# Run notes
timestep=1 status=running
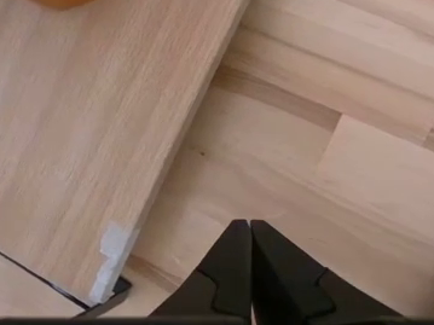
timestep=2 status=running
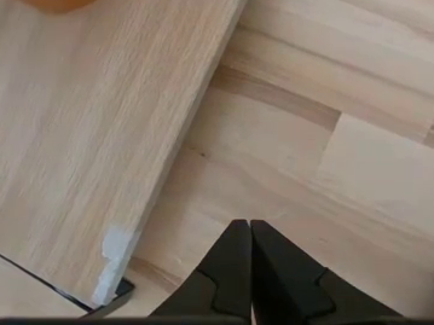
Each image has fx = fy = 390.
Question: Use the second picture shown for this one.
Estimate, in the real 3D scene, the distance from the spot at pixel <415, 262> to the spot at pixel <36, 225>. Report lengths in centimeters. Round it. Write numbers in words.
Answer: twenty-two centimetres

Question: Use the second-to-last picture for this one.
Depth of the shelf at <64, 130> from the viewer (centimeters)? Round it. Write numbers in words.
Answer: twenty-two centimetres

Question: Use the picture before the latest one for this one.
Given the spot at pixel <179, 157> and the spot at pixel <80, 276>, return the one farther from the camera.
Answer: the spot at pixel <179, 157>

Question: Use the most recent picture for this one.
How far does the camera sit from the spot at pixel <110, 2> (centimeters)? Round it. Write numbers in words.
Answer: twenty-two centimetres

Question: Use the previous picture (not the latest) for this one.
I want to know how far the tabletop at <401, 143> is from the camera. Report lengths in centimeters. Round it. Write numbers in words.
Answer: twenty-three centimetres

